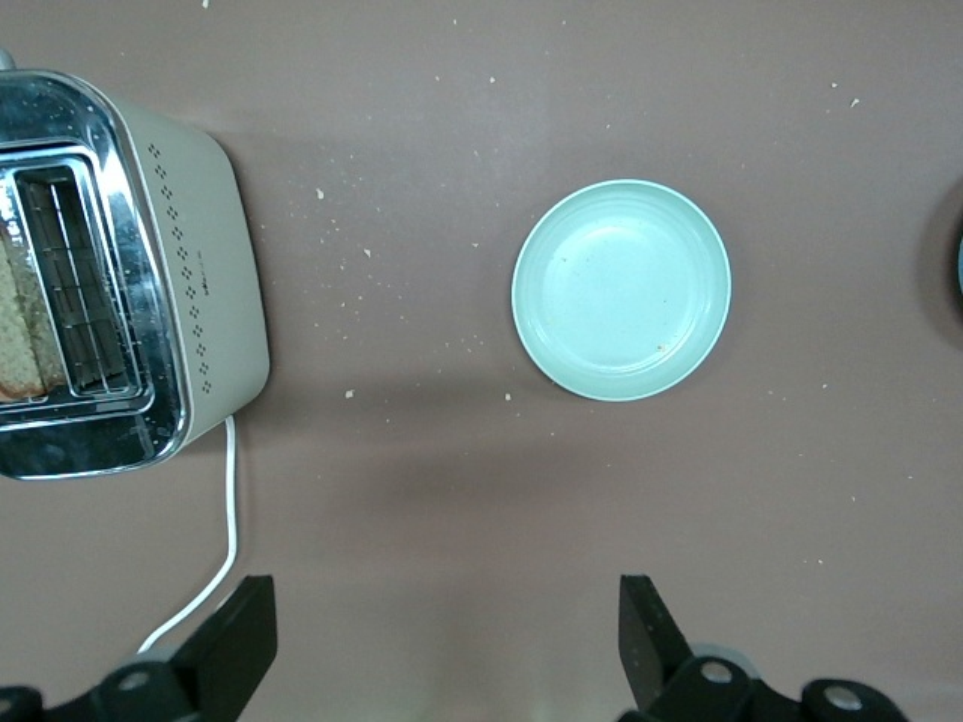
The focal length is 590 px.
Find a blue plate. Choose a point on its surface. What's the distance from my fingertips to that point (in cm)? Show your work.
Where the fingertips would meet: at (449, 587), depth ≈ 16.4 cm
Blue plate: at (623, 279), depth ≈ 53.6 cm
Ahead = object depth - fingertip depth = 53.6 - 16.4 = 37.2 cm
Right of the fingertips ≈ 13.7 cm
Down from the fingertips ≈ -14.4 cm
Distance = sqrt(ahead^2 + right^2 + down^2) = sqrt(37.2^2 + 13.7^2 + (-14.4)^2) = 42.2 cm
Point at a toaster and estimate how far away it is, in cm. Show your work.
Position in the image: (136, 337)
Opposite edges: (134, 106), (134, 468)
Apparent size = 468 - 106 = 362 px
Physical size ≈ 23.1 cm
Depth = focal length * physical size / apparent size = 590 * 23.1 / 362 = 37.6 cm
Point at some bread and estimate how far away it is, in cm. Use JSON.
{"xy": [32, 369], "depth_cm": 35.4}
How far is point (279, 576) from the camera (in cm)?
59.5
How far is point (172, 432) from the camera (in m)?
0.378
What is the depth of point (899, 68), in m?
0.509
